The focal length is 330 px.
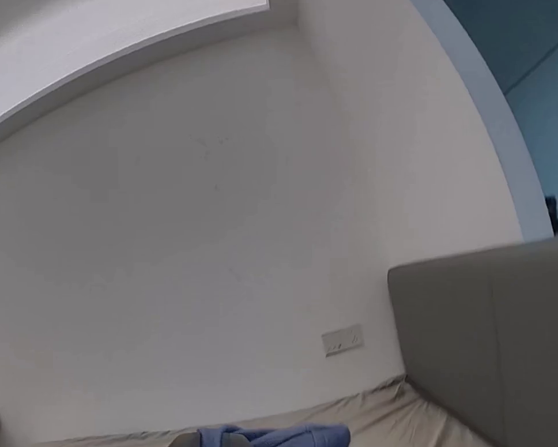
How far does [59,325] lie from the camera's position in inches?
51.82

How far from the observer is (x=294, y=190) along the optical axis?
1475 millimetres

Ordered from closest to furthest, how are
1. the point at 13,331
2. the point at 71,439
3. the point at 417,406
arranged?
the point at 417,406 < the point at 71,439 < the point at 13,331

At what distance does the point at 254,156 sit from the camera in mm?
1508

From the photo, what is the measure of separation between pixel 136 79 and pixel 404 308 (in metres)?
1.72

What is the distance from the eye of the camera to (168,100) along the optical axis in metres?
1.57

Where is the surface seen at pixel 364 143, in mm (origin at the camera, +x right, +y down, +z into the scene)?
(373, -356, 1402)

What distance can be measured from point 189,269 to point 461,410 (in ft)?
3.89

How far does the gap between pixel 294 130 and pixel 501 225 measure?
3.481 feet

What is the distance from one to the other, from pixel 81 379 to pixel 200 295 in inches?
30.02

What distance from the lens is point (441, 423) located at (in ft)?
2.73

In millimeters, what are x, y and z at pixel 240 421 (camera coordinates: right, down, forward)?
(-150, 866, 1253)

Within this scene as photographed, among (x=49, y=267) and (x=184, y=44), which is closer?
(x=49, y=267)

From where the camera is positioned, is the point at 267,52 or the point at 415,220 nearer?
the point at 415,220

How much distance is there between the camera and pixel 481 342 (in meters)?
0.68

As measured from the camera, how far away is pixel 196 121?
1.55m

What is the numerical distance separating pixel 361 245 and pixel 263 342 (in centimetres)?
60.0

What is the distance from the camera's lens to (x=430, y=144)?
35.31 inches

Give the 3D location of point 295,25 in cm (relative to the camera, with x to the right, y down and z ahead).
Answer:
(13.5, -113.0, 168.2)

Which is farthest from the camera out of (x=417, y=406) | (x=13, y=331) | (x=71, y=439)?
(x=13, y=331)

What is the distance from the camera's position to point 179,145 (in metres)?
1.52

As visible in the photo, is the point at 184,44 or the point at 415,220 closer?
the point at 415,220

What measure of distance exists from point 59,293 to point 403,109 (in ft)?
5.51
